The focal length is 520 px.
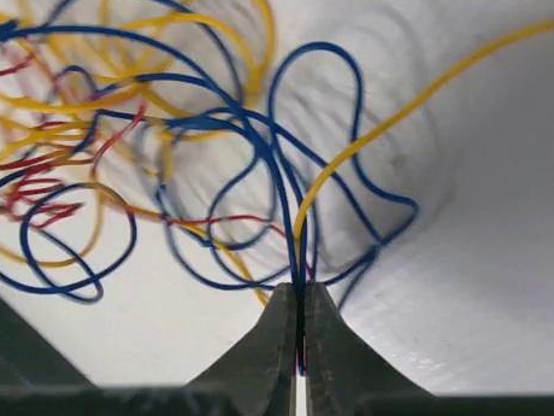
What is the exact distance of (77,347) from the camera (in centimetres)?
28.7

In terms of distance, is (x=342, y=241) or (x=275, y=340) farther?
(x=342, y=241)

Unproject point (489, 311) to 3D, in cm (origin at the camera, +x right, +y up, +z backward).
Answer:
(6.1, -3.0, -14.6)

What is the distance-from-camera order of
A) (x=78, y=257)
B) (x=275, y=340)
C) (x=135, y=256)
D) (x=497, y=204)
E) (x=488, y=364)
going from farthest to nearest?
(x=78, y=257)
(x=135, y=256)
(x=488, y=364)
(x=497, y=204)
(x=275, y=340)

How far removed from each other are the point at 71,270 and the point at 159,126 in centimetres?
10.9

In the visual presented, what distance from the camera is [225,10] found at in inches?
5.65

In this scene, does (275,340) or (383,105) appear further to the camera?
(383,105)

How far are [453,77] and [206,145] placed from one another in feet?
0.267

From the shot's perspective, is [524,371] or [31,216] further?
[31,216]

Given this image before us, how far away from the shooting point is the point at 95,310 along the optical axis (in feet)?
0.846

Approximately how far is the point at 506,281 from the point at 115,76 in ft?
0.450

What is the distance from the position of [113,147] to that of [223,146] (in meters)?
0.050

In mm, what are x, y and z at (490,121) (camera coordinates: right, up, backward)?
(51, 21, -122)

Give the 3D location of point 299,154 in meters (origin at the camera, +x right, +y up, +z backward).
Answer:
(0.006, 0.016, -0.153)

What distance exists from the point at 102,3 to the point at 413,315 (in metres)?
0.136

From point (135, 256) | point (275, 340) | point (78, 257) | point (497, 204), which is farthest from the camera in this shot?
point (78, 257)

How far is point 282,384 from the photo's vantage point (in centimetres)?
7.6

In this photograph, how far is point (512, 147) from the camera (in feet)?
0.400

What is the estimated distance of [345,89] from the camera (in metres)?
0.137

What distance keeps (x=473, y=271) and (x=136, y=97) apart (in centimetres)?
11.9

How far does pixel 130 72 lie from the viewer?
0.558ft

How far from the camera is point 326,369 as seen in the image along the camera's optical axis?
82mm

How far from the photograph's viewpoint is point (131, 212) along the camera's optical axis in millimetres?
206
